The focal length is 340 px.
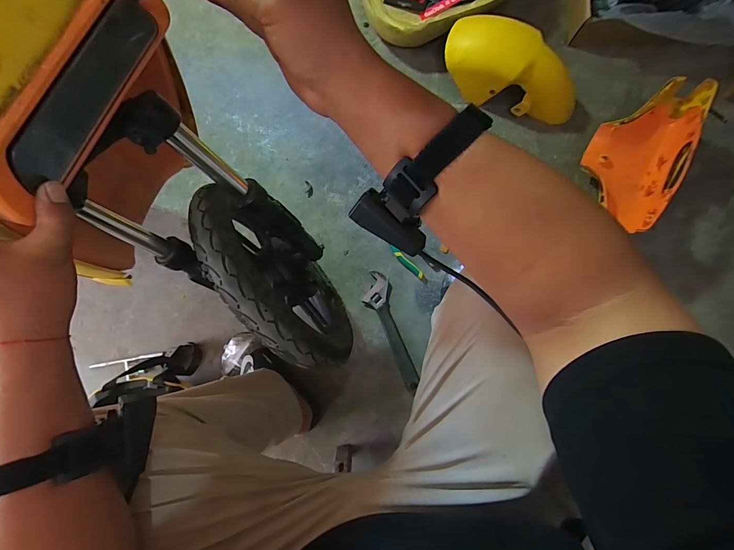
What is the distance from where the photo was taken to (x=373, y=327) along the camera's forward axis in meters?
0.831

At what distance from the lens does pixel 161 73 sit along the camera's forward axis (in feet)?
1.346

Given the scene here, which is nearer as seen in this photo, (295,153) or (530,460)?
(530,460)

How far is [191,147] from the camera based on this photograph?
1.242 feet

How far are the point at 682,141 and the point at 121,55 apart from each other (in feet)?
3.214

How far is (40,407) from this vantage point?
10.13 inches

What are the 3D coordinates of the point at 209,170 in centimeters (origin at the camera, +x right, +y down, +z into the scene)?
(-18.7, -12.4, 40.4)

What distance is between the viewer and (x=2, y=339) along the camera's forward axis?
0.808 feet

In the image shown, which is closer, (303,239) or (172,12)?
(303,239)

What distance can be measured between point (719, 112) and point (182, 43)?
4.525 feet

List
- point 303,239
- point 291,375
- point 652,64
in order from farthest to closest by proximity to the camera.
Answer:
point 652,64
point 291,375
point 303,239

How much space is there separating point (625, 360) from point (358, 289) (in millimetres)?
661

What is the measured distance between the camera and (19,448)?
249mm

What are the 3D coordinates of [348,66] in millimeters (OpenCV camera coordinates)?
(-13, -145, 241)

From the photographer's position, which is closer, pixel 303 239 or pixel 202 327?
pixel 303 239

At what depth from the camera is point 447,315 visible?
1.226 feet

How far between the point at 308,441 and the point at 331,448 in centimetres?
5.7

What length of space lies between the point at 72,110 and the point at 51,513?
0.311 m

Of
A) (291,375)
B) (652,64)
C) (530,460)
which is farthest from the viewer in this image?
(652,64)

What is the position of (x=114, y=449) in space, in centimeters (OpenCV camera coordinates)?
(-22.8, 15.8, 30.3)

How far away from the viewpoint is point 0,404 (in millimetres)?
248

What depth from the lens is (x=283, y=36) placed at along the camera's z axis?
0.752 ft

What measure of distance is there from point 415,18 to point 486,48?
196 mm
